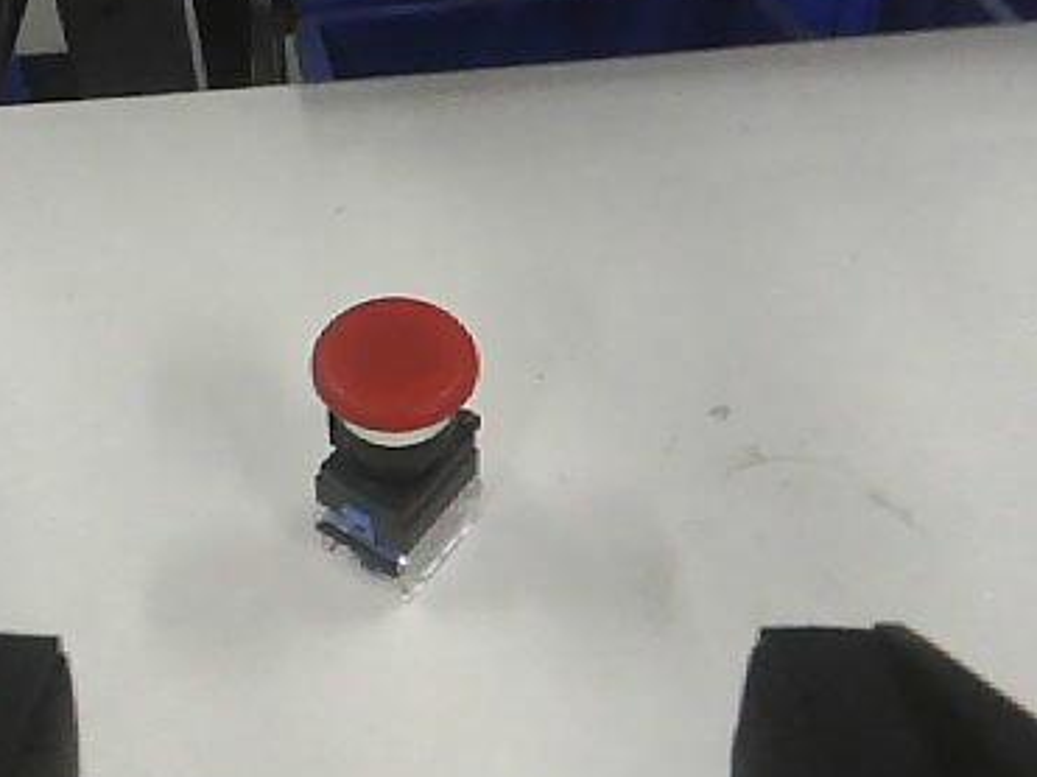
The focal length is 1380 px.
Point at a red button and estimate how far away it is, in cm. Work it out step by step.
Pixel: (398, 364)
Edge pixels: (314, 364), (479, 364)
Span in pixels = 479 - 314 = 165 px
True span ≈ 3.7 cm
Depth = focal length * true span / span in pixels = 1380 * 3.7 / 165 = 30.9 cm
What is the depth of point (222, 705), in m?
0.338
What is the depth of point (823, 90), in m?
0.496
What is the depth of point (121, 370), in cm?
40.8
